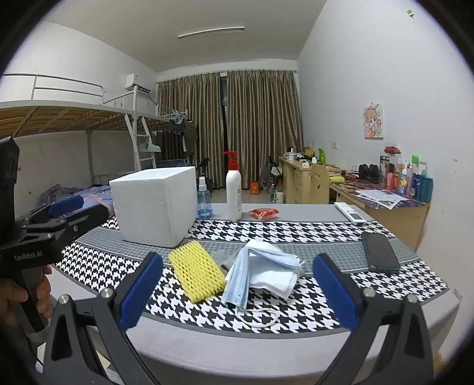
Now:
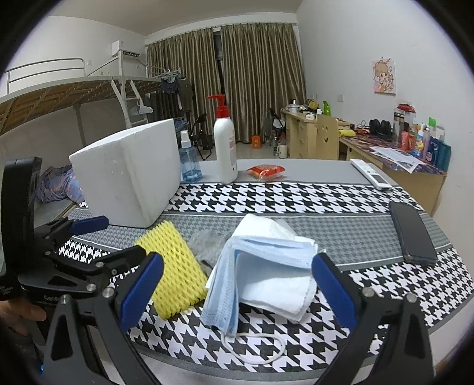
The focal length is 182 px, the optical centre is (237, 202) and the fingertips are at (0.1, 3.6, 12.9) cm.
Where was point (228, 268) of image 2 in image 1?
[243, 262]
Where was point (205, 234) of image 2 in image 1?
[220, 253]
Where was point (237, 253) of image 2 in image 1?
[250, 252]
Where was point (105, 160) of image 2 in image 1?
[147, 191]
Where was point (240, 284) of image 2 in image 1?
[250, 273]
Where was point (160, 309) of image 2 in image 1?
[191, 294]
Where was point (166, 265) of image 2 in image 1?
[195, 267]
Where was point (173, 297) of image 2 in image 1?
[201, 286]
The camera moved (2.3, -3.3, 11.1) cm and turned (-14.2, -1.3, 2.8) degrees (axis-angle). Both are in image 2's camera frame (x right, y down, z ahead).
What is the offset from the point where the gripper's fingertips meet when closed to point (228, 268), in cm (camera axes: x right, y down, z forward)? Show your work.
Match in image 1: (243, 262)
Lens distortion: small
Corrected for the turn = (243, 262) rotated by (14.2, 1.3, -2.8) degrees = (248, 214)
Shift in y = 214 − 268 = -54 px
Pixels from centre = 214 − 202 = 12 px
Depth = (focal length × move down − pixels from centre × move ahead) ÷ shift = (182 × (-3.3) − 12 × 11.1) ÷ (-54) = (-600.6 − 133.2) ÷ (-54) = -733.8 ÷ (-54) = 13.6 cm
Right of the camera ≈ -0.7 cm
Down from the camera ≈ 5.2 cm
Offset = (right, down, depth) − fingertips = (-0.7, 5.2, 13.6) − (0.1, 3.6, 12.9) = (-0.8, 1.6, 0.7) cm
Would the fingertips close on that exact spot? maybe
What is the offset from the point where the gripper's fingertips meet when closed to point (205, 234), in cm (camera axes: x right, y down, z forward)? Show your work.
Match in image 1: (220, 253)
Lens distortion: small
Corrected for the turn = (220, 253) rotated by (14.2, 1.3, -2.8) degrees = (226, 207)
Shift in y = 207 − 234 = -27 px
Pixels from centre = 207 − 202 = 5 px
Depth = (focal length × move down − pixels from centre × move ahead) ÷ shift = (182 × (-3.3) − 5 × 11.1) ÷ (-27) = (-600.6 − 55.5) ÷ (-27) = -656.1 ÷ (-27) = 24.3 cm
Right of the camera ≈ -4.4 cm
Down from the camera ≈ 4.4 cm
Offset = (right, down, depth) − fingertips = (-4.4, 4.4, 24.3) − (0.1, 3.6, 12.9) = (-4.5, 0.8, 11.4) cm
Would the fingertips close on that exact spot? no
